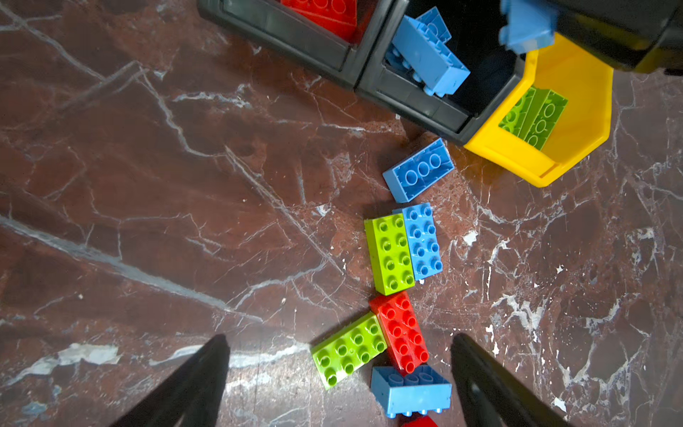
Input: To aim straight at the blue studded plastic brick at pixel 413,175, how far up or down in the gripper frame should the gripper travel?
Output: up by 16 mm
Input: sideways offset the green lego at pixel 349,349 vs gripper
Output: right by 9 mm
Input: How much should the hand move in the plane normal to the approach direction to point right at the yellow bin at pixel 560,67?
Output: right by 247 mm / up by 103 mm
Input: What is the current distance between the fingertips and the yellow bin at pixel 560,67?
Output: about 362 mm
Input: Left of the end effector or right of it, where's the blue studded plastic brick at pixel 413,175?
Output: right
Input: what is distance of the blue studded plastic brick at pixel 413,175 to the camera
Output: about 224 mm
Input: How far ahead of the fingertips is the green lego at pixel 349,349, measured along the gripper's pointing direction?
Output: about 72 mm
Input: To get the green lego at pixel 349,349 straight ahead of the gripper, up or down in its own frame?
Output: down
